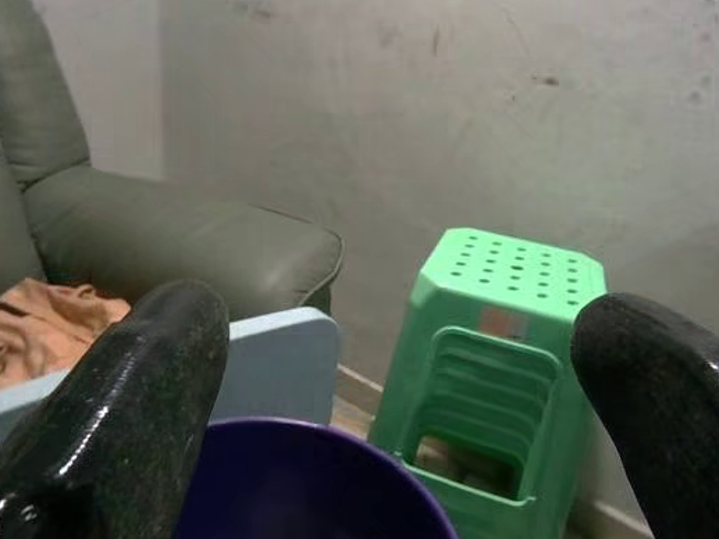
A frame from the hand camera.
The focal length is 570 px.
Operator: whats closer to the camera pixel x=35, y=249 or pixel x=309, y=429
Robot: pixel x=309, y=429
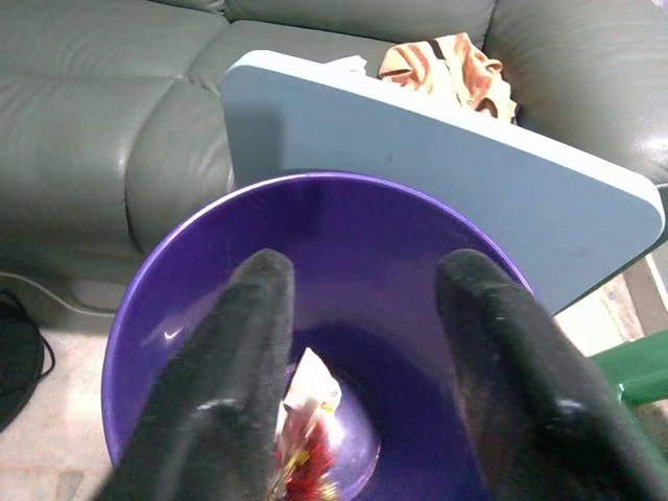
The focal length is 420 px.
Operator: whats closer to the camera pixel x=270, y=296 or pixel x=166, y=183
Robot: pixel x=270, y=296
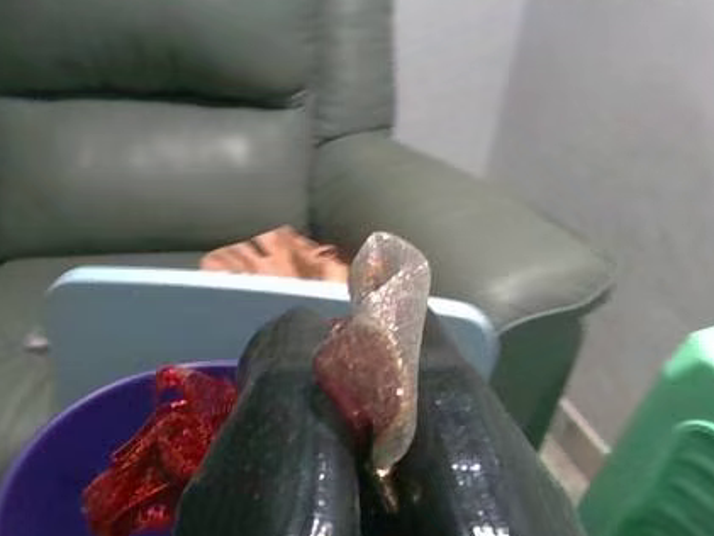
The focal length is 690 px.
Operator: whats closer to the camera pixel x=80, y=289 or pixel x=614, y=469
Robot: pixel x=80, y=289
